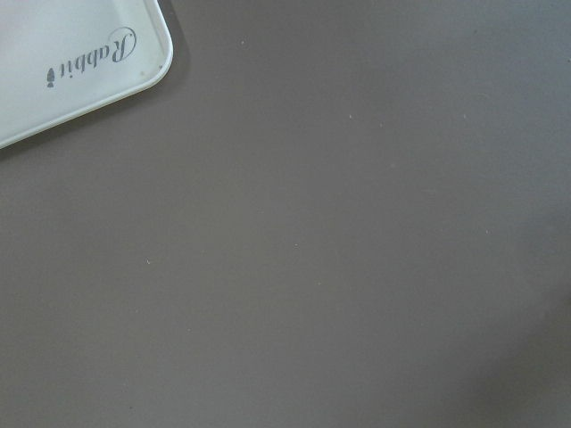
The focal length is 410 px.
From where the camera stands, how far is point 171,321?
34.7 cm

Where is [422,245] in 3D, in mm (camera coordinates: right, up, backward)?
(112, -24, -342)

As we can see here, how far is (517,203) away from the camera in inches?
13.38

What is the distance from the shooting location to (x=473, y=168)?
34.2cm

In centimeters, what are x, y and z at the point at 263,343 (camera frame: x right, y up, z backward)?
(-1.8, -10.5, -34.3)

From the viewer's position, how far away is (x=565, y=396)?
332 mm

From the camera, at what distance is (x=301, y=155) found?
1.143 ft

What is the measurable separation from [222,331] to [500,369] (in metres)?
0.228

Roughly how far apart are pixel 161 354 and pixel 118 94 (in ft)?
0.721

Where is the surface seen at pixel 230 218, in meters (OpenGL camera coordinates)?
(-0.046, -0.002, -0.349)

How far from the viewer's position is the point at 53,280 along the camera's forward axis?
352 mm

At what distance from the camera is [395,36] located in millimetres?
349

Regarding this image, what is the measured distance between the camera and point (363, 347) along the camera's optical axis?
0.340 m

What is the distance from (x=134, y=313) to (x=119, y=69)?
0.674 ft

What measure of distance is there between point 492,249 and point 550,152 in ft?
0.305

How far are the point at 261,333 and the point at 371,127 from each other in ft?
0.638

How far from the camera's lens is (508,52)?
345 mm

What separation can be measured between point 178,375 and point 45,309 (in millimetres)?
127

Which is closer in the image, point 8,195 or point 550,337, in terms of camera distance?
point 550,337
